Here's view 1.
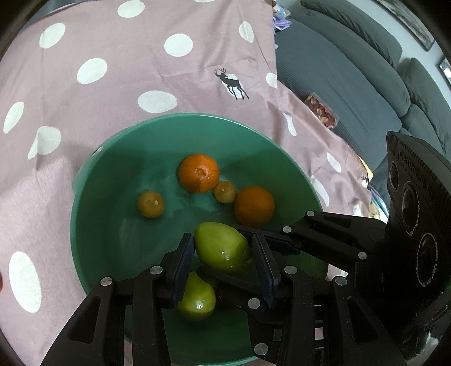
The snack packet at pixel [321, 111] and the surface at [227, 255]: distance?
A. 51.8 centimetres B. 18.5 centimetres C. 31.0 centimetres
A

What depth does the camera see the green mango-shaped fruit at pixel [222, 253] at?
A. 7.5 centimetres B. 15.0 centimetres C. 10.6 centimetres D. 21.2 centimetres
C

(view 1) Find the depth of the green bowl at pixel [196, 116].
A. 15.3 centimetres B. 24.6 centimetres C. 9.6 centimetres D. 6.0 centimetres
A

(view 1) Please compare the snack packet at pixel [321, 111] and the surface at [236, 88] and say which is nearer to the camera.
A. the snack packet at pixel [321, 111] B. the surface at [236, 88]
B

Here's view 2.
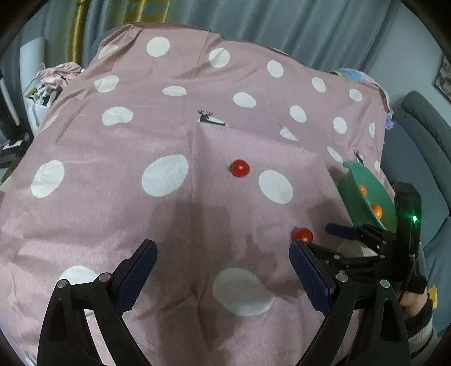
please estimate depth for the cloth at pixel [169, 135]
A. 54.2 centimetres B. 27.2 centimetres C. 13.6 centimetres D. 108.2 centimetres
B

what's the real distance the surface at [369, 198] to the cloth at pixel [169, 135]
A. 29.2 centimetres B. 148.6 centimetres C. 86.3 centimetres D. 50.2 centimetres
D

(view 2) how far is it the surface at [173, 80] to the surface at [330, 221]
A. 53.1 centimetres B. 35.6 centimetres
A

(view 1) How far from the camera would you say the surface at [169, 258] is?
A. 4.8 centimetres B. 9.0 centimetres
B

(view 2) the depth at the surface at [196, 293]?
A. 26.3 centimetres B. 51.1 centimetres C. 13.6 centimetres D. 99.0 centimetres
C

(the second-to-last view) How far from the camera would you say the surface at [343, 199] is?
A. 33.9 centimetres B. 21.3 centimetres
A

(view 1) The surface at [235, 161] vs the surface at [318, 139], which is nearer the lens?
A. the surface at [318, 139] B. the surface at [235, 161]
B

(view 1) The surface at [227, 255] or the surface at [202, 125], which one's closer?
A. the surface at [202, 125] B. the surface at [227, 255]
B

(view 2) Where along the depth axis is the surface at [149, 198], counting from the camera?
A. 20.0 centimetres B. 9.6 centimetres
A

